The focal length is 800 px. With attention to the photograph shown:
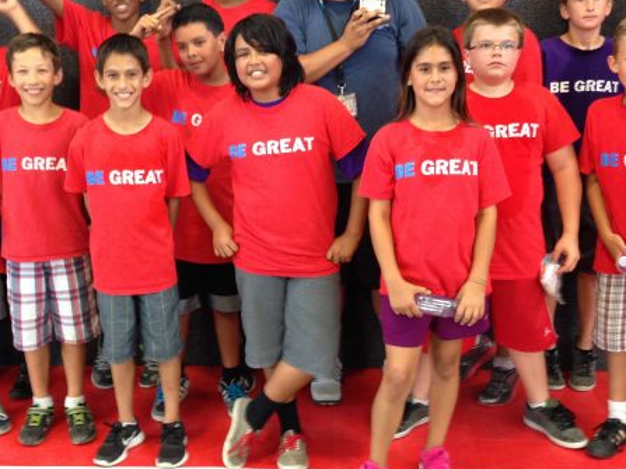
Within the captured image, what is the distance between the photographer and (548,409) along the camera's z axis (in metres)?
2.81

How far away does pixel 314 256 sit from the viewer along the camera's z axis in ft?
7.98

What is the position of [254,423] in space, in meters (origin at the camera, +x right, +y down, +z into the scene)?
(-0.19, 0.61, 2.59)

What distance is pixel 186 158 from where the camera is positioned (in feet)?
8.34

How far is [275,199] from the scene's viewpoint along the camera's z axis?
241 cm

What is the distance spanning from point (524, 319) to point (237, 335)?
108 centimetres

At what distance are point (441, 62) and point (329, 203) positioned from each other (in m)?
0.54

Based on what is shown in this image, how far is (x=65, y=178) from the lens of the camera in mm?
2599

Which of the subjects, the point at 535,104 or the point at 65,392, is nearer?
the point at 535,104

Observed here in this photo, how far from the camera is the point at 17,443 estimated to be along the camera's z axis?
2757mm

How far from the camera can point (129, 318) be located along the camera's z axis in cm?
259

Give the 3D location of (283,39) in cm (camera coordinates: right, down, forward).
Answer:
(-9, -56, 232)

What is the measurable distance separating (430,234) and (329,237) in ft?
1.18

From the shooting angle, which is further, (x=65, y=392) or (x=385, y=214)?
(x=65, y=392)

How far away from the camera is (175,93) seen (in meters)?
2.78

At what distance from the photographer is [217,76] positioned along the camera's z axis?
8.95 feet

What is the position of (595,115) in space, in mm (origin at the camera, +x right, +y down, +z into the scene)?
(905, -382, 2625)

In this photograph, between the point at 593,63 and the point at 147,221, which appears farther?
the point at 593,63

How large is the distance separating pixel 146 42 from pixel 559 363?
6.73 ft

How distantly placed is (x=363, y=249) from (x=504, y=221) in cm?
55

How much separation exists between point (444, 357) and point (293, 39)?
3.42 feet
